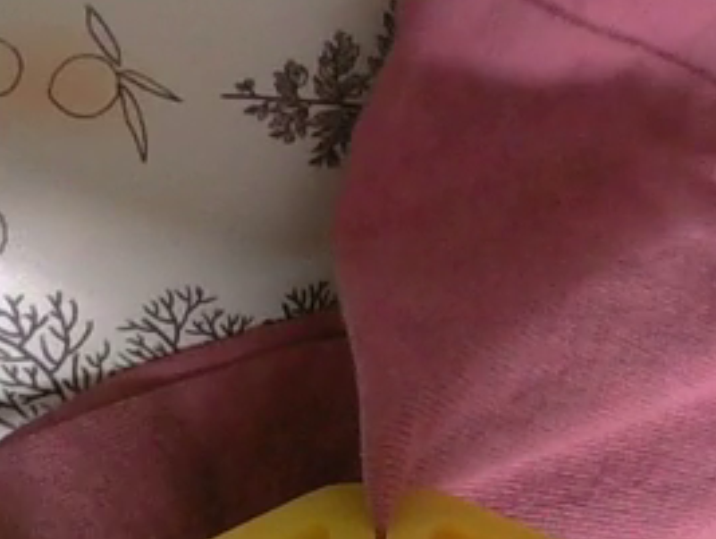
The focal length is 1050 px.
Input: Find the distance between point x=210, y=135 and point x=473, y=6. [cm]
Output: 3.1 centimetres
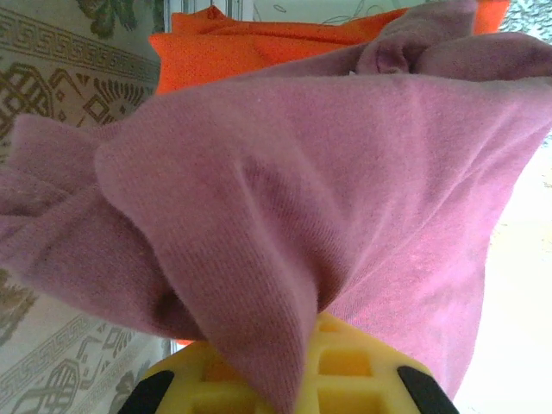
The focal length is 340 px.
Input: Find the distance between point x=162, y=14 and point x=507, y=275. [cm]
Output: 27.7 centimetres
